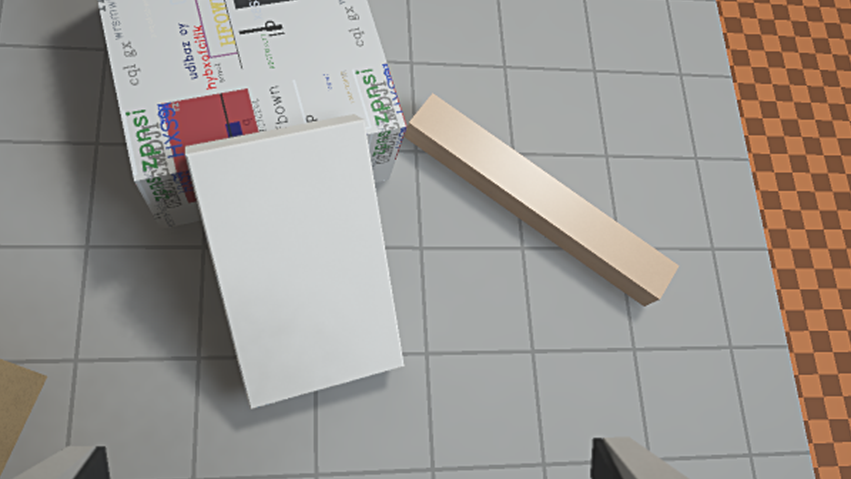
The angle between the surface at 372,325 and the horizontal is 35 degrees.
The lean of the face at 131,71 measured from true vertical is 90 degrees.
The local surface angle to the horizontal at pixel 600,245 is 1 degree.
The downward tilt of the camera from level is 69 degrees.
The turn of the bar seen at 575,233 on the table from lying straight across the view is 34 degrees.
